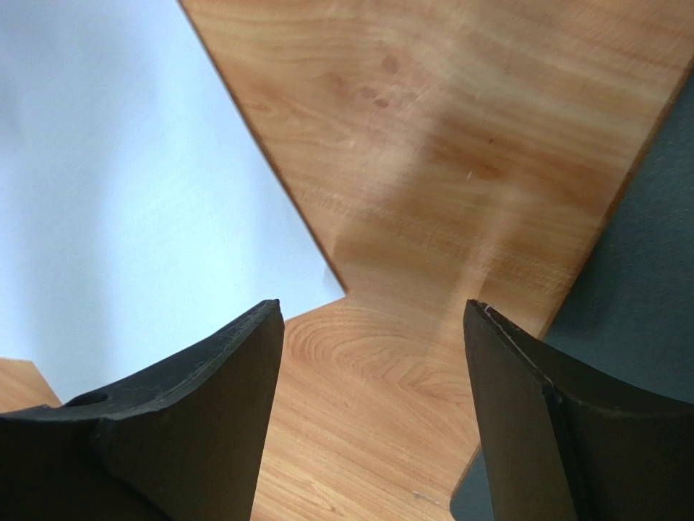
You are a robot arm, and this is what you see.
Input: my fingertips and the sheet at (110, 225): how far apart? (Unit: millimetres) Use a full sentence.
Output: The separation between the fingertips and the sheet measures 133 mm.
